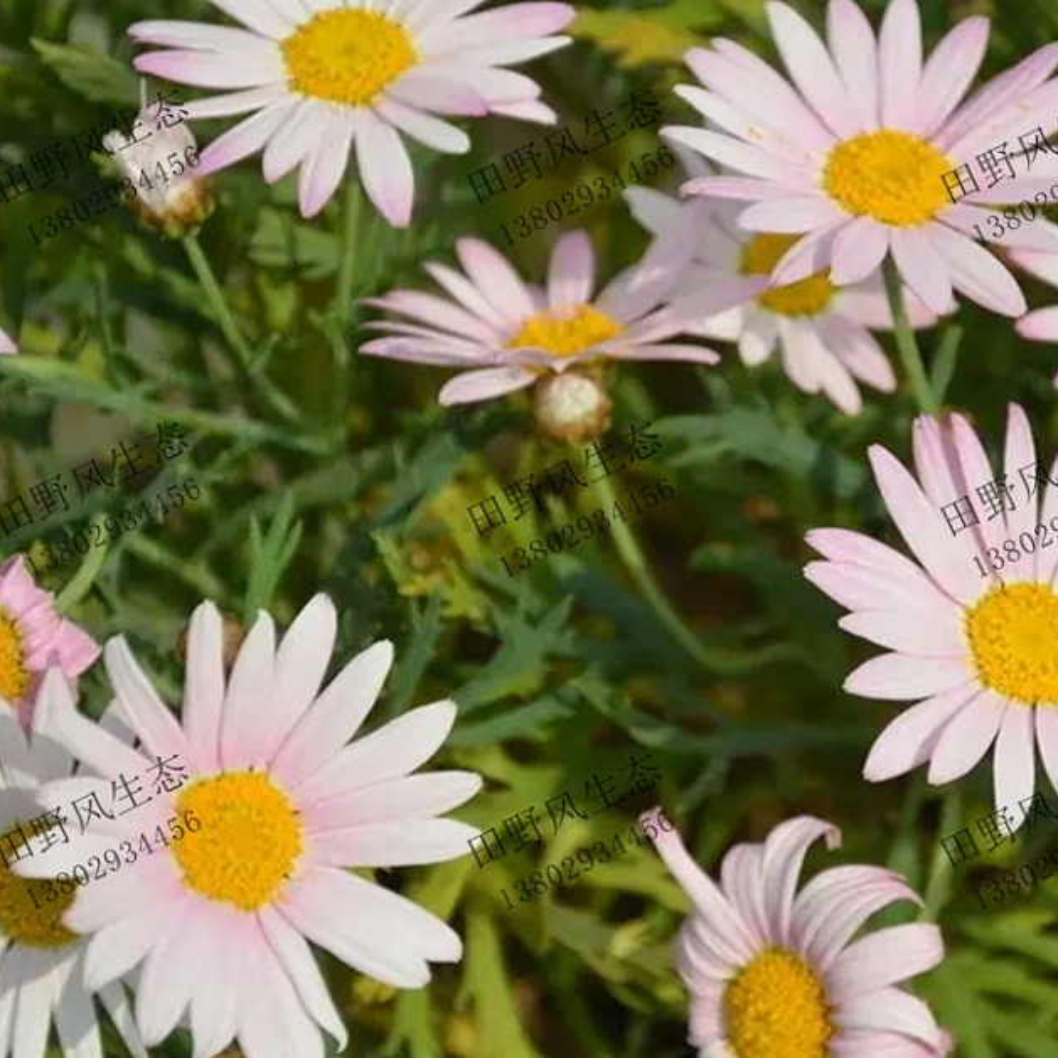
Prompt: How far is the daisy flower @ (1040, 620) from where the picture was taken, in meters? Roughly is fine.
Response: 0.30 m

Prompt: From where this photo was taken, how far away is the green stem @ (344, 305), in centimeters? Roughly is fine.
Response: 35 cm

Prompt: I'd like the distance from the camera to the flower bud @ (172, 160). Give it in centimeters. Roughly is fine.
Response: 33 cm

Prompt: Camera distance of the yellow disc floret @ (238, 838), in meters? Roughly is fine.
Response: 0.29 m

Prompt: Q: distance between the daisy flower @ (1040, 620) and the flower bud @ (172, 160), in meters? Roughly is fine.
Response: 0.12 m

